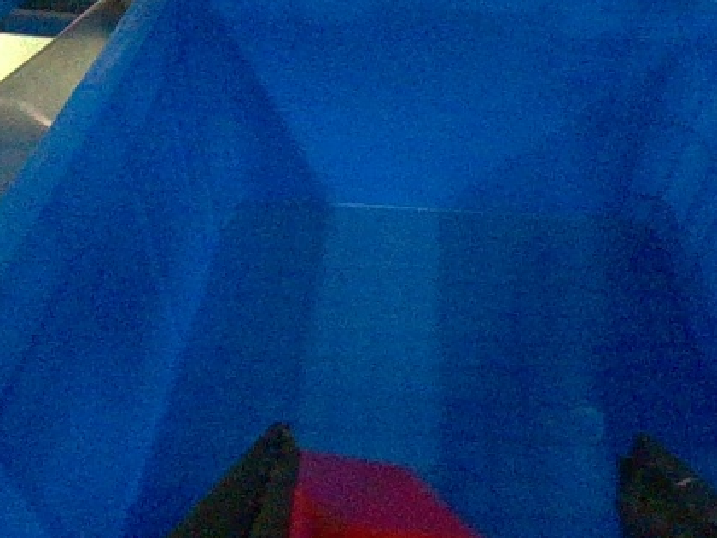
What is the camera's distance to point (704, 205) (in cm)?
39.5

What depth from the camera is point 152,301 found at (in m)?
0.321

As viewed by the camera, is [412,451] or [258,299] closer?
[412,451]

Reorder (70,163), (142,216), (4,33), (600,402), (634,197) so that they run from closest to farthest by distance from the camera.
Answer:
(70,163), (142,216), (600,402), (634,197), (4,33)

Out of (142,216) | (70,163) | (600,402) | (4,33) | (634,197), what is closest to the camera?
(70,163)

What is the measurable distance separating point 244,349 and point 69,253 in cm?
15.8

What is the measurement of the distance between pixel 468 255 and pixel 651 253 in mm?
120

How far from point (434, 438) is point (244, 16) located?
10.11 inches

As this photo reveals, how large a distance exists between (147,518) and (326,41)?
0.276 meters

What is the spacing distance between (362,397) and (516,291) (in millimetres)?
125

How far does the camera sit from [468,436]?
350 mm

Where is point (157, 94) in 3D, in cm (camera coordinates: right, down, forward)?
(-9.1, -7.9, 32.1)

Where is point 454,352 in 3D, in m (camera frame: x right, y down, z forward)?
(0.055, 0.048, 0.390)

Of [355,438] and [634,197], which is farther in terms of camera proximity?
[634,197]

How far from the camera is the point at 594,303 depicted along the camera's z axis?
41.5cm

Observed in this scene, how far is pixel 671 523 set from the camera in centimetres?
8.0

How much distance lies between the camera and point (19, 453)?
0.208m

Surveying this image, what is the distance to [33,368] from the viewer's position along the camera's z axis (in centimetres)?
21.6

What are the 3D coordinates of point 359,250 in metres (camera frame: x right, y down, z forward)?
(0.000, -0.011, 0.447)

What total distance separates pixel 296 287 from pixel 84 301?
0.598 ft

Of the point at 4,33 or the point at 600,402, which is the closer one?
the point at 600,402

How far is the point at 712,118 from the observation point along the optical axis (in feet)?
1.275

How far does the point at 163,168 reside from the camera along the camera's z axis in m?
0.327
